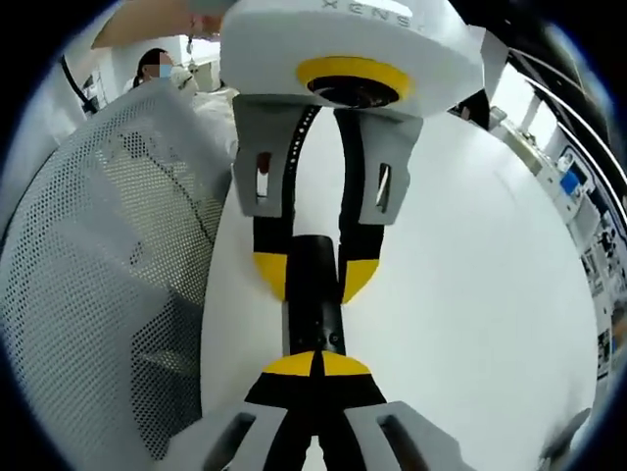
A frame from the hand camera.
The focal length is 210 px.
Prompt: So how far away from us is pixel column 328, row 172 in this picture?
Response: approx. 24.3 cm

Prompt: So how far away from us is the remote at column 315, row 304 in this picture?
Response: approx. 14.5 cm

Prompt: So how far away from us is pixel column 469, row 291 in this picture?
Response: approx. 17.2 cm

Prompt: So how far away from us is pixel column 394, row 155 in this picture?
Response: approx. 8.7 cm

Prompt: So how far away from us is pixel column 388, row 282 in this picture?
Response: approx. 17.2 cm

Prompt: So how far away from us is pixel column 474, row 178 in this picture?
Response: approx. 30.0 cm

